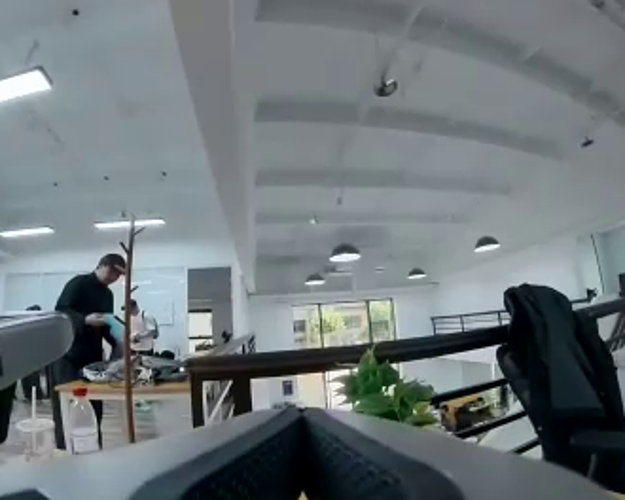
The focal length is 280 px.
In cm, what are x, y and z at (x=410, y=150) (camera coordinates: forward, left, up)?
(450.5, -159.7, 164.0)

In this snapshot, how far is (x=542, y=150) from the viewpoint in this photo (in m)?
4.337

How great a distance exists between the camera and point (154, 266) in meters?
5.210

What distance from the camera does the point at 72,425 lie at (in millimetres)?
434

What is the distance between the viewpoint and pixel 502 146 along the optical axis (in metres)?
4.184

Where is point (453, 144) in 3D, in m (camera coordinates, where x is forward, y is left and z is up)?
(4.340, -2.297, 1.733)

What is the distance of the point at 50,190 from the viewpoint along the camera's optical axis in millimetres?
4114

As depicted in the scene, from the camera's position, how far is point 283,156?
4455 mm

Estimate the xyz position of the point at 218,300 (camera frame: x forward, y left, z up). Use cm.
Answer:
(562.8, 192.1, -101.9)

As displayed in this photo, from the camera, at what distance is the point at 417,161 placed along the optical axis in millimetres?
4873

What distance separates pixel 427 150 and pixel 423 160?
0.279 metres

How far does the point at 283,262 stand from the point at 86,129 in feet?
18.025

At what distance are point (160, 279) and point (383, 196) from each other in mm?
4757

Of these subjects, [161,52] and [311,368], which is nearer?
[311,368]

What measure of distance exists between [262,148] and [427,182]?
324.9 centimetres

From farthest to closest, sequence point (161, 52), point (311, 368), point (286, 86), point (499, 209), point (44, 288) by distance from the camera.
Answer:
point (499, 209) > point (44, 288) > point (286, 86) > point (161, 52) > point (311, 368)

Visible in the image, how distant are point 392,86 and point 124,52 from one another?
2.588 m

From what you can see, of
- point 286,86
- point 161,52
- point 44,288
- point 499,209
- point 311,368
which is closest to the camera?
point 311,368

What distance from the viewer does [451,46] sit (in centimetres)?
241.9

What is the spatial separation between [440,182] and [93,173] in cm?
636.0

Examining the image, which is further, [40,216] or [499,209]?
[499,209]

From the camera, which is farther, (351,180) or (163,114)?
(351,180)

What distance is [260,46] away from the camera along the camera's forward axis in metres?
2.549
